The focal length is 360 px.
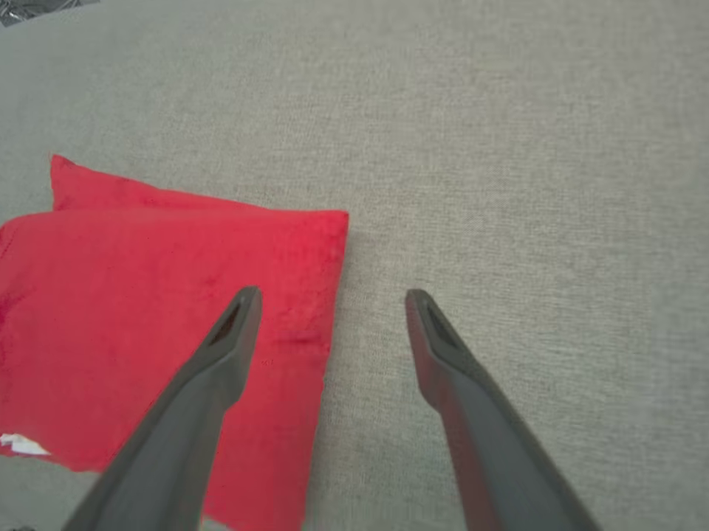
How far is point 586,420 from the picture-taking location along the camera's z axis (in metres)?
0.159

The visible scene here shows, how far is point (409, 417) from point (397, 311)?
0.050 m

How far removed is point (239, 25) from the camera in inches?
11.37

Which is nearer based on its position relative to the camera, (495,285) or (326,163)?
(495,285)

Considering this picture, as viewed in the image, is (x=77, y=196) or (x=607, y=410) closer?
(x=607, y=410)

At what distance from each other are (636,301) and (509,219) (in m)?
0.064

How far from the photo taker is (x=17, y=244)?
0.638 feet

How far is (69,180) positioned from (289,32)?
19.3cm

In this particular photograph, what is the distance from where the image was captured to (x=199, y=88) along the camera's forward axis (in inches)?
10.46

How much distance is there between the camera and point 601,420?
0.521 ft

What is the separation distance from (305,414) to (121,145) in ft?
0.802

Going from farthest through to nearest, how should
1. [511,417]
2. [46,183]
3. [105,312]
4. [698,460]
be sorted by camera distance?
[46,183], [105,312], [698,460], [511,417]

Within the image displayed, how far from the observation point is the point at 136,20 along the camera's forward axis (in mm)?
331

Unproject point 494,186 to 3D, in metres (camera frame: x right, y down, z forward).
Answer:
(0.073, -0.042, 0.197)

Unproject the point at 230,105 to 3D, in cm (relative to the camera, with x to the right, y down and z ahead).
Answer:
(-8.9, -11.5, 25.2)

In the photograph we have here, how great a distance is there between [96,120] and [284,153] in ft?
0.602

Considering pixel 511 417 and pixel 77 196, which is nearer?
pixel 511 417

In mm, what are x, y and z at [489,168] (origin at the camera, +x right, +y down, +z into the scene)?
(72, -52, 201)

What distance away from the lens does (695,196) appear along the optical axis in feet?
0.593

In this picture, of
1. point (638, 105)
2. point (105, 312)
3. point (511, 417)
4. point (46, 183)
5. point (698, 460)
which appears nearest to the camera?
point (511, 417)

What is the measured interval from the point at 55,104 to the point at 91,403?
29.6 cm

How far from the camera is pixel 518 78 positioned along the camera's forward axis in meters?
0.220

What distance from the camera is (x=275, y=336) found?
0.163 m
